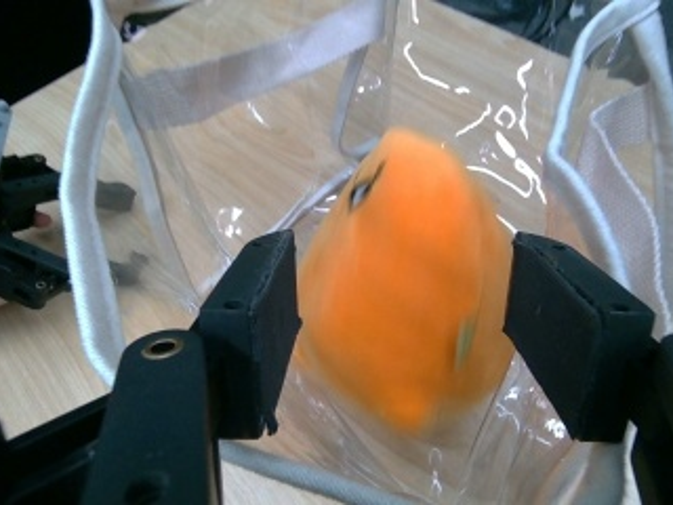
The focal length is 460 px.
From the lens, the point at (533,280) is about 92 mm away.
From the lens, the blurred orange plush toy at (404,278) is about 179 mm away.
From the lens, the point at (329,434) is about 271 mm away.
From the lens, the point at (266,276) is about 86 mm away.
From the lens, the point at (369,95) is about 318 mm away.
